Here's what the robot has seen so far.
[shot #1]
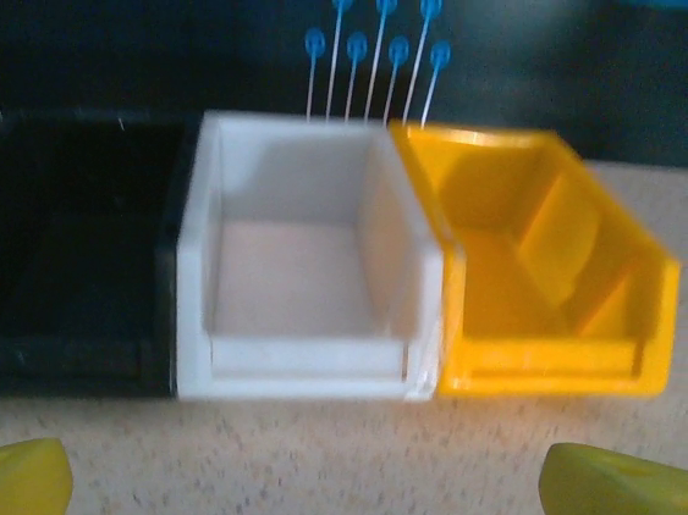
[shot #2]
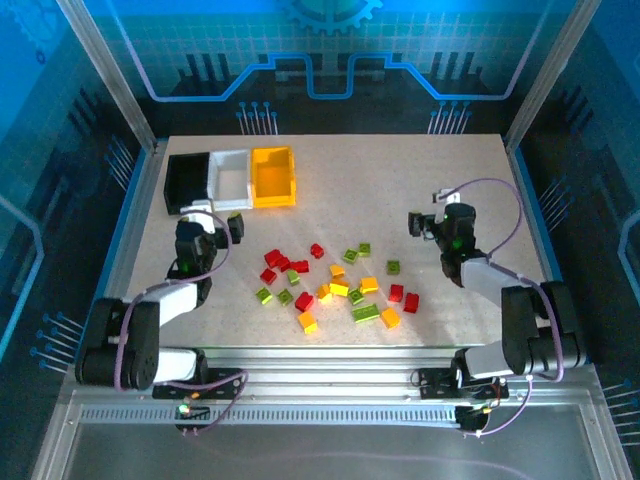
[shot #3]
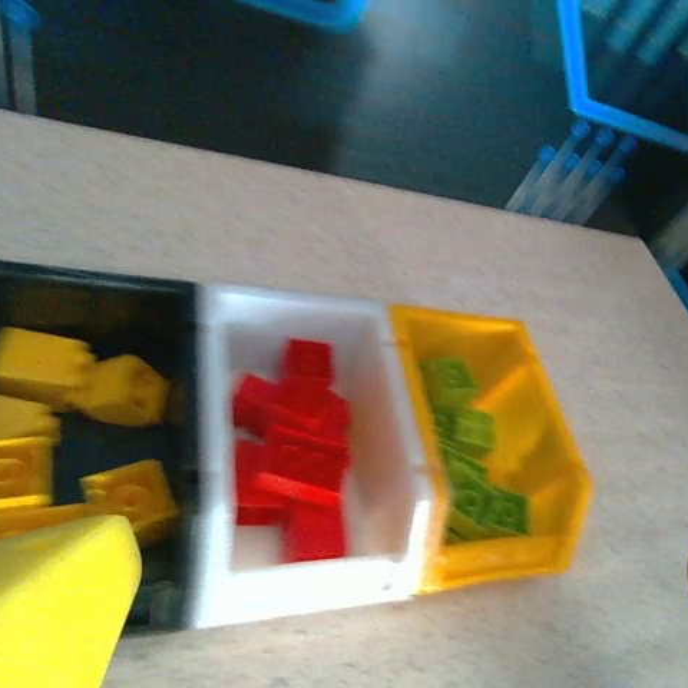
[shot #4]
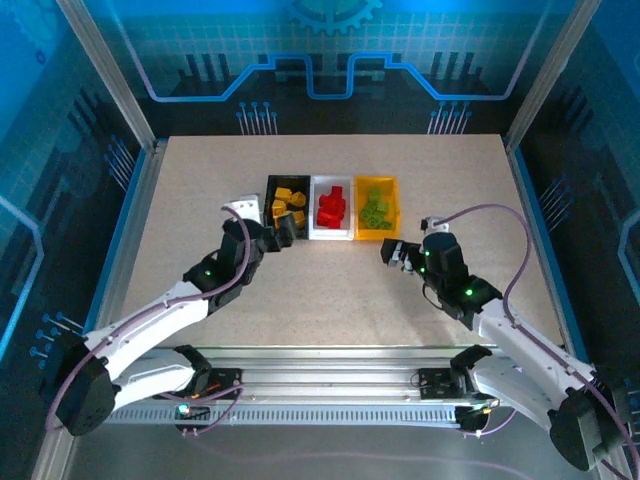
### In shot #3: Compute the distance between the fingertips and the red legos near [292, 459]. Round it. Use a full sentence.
From the fingertips, the distance to the red legos near [292, 459] comes to 23 cm.

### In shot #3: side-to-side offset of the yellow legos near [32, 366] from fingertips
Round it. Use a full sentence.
For the fingers to line up with the yellow legos near [32, 366], the hand should shift 21 cm left.

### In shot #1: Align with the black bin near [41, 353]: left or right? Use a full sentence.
Relative to the end effector, the black bin near [41, 353] falls on the left.

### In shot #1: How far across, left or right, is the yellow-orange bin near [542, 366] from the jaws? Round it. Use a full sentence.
The arm's lateral step to align the jaws with the yellow-orange bin near [542, 366] is 12 cm right.

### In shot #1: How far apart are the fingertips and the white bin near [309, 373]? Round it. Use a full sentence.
The distance separating the white bin near [309, 373] from the fingertips is 13 cm.

